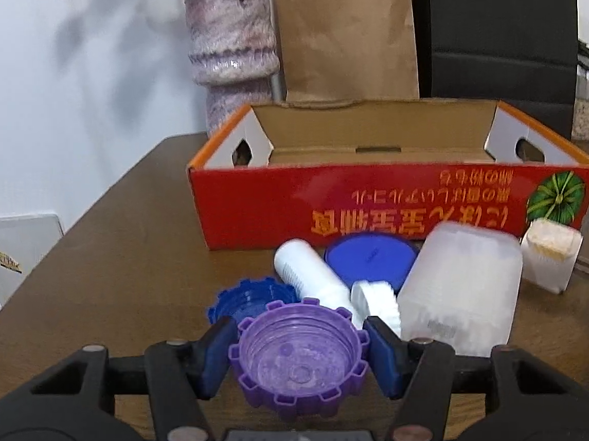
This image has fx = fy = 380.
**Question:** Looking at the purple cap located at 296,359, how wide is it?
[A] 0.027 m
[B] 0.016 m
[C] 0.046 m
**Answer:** [C]

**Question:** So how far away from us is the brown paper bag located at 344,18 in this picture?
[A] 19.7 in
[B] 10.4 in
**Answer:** [A]

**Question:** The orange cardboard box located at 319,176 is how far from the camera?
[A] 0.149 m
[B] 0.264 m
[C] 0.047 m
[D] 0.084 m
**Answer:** [B]

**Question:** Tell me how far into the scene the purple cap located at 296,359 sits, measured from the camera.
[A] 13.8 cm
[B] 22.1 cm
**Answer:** [A]

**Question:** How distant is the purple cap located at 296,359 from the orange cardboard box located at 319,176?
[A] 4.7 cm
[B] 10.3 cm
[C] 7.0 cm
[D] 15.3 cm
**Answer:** [D]

